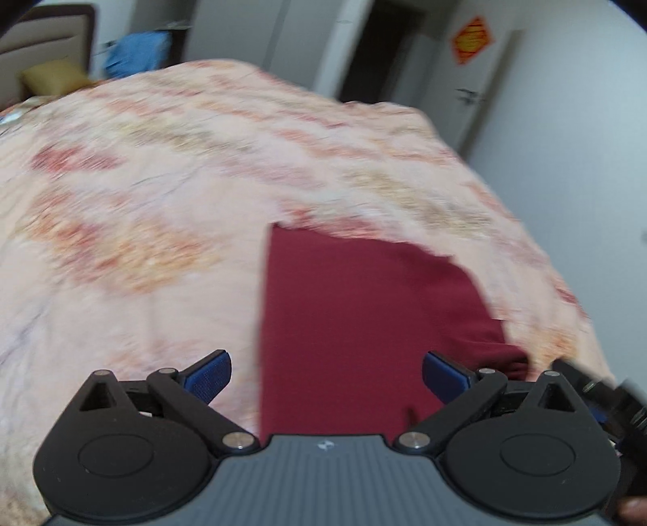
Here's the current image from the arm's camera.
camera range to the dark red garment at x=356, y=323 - 10.2 in
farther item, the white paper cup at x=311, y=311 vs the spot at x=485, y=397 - no white paper cup in view
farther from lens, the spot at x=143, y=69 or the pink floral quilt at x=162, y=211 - the spot at x=143, y=69
